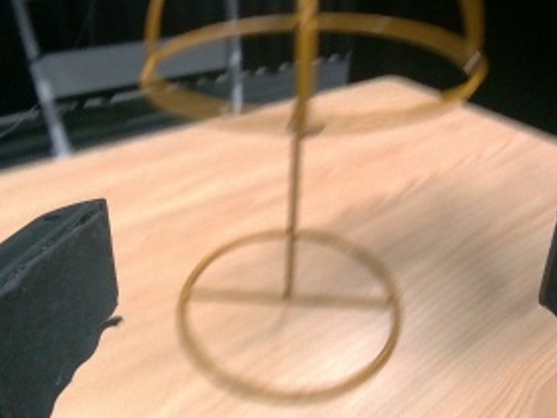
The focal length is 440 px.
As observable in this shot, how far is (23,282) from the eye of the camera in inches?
2.51

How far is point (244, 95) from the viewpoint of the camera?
2.299m

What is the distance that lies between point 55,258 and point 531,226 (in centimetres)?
42.6

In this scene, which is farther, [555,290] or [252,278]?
[252,278]

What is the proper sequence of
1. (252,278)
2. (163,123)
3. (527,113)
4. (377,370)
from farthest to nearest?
(163,123) > (527,113) > (252,278) > (377,370)

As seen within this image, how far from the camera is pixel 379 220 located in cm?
40.6

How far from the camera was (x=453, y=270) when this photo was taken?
35.1cm

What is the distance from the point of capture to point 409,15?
1.407 m

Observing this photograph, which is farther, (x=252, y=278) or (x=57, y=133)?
(x=57, y=133)

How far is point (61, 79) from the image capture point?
5.161 ft

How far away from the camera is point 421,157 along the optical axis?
50.4 centimetres

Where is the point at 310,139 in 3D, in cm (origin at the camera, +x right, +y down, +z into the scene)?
(4.0, -8.6, 54.0)

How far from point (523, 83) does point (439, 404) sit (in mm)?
1190

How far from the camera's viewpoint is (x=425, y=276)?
0.345 metres

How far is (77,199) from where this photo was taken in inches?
16.94

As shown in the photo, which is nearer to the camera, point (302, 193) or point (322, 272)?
point (322, 272)

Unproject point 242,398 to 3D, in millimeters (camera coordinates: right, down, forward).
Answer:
(-21, 113, 260)

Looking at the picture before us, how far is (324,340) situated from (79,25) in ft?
5.898

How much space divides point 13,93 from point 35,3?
0.465 m

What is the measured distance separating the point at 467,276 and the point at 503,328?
53mm

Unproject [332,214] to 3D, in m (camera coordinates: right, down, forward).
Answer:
(0.052, 0.005, 0.413)

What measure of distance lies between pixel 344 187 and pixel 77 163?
0.296 metres

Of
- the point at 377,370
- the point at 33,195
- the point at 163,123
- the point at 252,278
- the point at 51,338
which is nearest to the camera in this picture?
the point at 51,338
